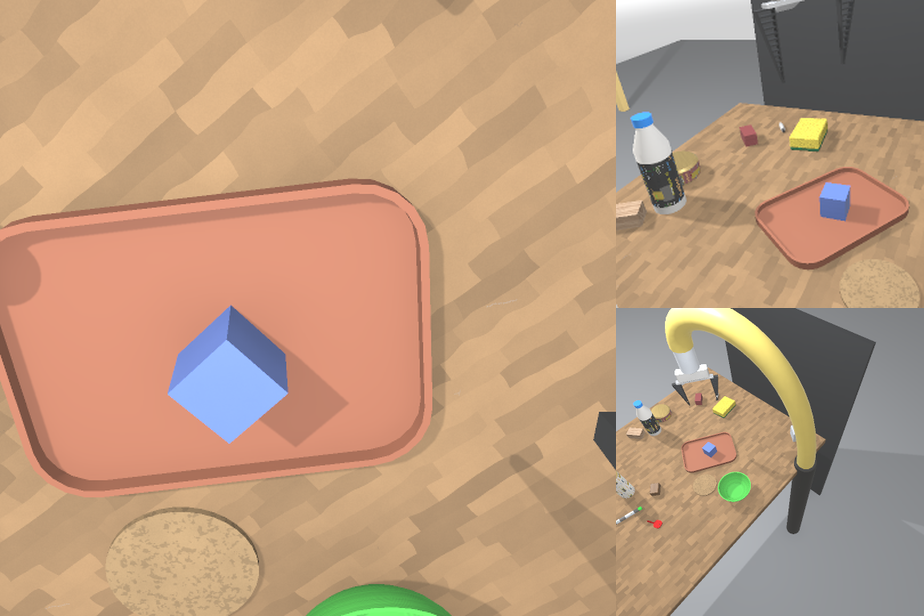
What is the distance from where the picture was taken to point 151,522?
351 millimetres

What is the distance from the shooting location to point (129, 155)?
0.27 meters

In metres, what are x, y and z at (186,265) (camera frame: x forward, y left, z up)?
(0.293, 0.057, 0.020)

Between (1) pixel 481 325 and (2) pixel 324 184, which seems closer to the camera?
(2) pixel 324 184

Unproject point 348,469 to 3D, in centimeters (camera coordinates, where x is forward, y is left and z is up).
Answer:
(35.0, -2.3, -9.0)

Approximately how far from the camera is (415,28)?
0.859ft

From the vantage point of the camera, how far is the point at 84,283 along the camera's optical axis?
29.3 centimetres

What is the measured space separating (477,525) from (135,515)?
0.20 meters

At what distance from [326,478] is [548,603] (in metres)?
0.18

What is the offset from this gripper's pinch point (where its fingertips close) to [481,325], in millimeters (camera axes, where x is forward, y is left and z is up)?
(217, -90, 11)

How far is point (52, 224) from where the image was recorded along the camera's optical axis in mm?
272

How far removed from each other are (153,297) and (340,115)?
121 millimetres

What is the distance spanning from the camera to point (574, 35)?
267mm

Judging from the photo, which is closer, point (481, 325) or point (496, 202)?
point (496, 202)

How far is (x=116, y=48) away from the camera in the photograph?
10.11 inches

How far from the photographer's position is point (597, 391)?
1.115 ft

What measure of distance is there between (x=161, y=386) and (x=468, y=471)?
0.584 feet

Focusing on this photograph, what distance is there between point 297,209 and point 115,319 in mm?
103

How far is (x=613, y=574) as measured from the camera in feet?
1.30

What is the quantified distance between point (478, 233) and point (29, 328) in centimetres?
22.1

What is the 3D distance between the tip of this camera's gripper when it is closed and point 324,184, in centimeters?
19.0

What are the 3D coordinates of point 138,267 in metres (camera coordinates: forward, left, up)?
(0.292, 0.080, 0.019)
